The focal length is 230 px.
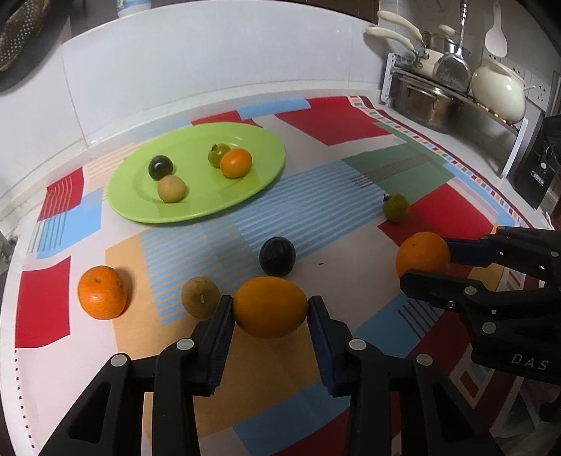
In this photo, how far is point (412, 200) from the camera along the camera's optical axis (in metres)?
0.234

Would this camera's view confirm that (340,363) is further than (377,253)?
No

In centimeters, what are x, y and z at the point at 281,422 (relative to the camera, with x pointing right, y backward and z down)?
(0.2, -9.3, 10.7)

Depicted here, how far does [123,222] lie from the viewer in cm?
20.0

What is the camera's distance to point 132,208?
0.187 m

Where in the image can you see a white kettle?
(498, 90)

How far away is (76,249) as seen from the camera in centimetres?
17.2

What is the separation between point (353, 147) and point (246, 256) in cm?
24.3

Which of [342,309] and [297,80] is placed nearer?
[342,309]

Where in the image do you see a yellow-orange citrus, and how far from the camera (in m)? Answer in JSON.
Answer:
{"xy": [270, 319], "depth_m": 0.096}

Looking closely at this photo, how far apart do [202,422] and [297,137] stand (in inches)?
13.81

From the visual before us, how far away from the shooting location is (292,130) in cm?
34.8

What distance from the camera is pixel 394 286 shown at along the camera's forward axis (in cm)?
15.8

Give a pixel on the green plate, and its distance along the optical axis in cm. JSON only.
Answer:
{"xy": [266, 165], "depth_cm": 24.0}

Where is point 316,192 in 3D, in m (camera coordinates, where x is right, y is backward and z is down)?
(0.037, -0.233, -0.037)

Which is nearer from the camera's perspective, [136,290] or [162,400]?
[162,400]

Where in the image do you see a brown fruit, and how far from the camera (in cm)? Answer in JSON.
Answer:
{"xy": [200, 297], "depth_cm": 12.5}

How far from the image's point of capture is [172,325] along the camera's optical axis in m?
0.132

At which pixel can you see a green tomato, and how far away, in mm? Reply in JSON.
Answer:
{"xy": [395, 207], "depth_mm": 193}

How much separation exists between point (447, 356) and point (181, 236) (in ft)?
0.778

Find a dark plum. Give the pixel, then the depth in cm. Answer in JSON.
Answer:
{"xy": [277, 257], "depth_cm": 15.1}

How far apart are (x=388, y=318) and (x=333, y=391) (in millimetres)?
98

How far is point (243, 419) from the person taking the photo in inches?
3.71
